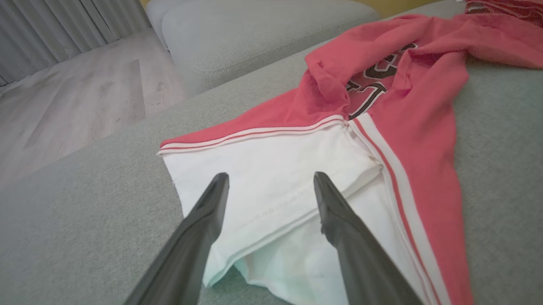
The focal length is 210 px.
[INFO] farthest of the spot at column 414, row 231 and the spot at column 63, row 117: The spot at column 63, row 117.
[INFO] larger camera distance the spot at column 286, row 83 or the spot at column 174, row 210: The spot at column 286, row 83.
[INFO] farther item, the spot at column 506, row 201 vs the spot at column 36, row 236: The spot at column 36, row 236.
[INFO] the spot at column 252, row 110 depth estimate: 22 cm.
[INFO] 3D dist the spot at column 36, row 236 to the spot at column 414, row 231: 30 cm.
